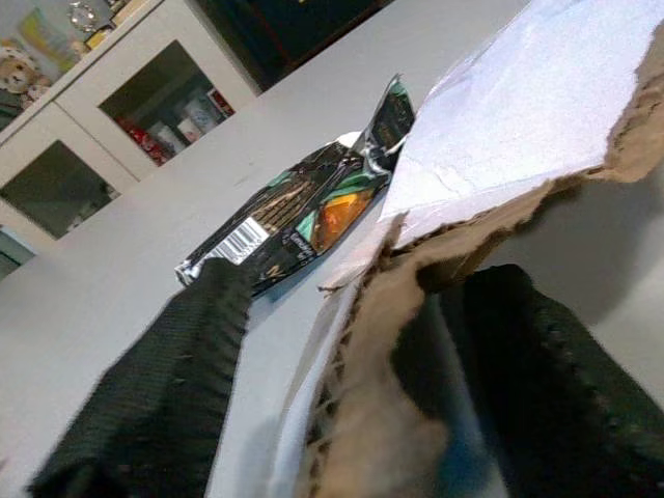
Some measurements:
1. The wrapper at <302, 213> is how far from the camera?
A. 0.053m B. 0.029m C. 0.098m D. 0.183m
D.
2. The point at <531, 293> is how far from the camera?
A. 0.078m B. 0.043m
A.
3. The point at <157, 371> is how far from the camera?
A. 0.062m B. 0.042m
A.
4. The point at <607, 324> is how far from the camera?
A. 0.146m B. 0.085m C. 0.252m
B.
5. The point at <509, 134> is how far from the camera?
A. 0.117m B. 0.081m
A.
